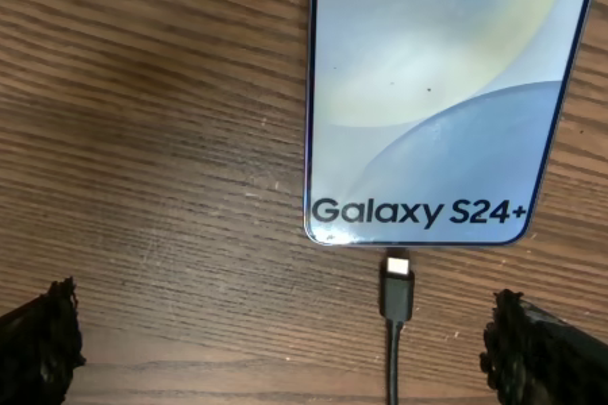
**Question:** How far in the gripper's pointing direction does the phone lie beyond the fingertips?
**Answer:** 0.054 m

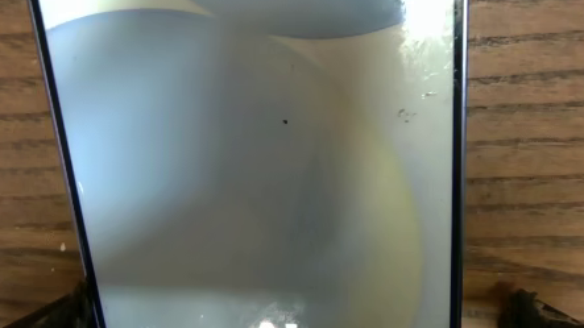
**Question:** How far in the gripper's pointing direction does the phone lie beyond the fingertips?
**Answer:** 0.008 m

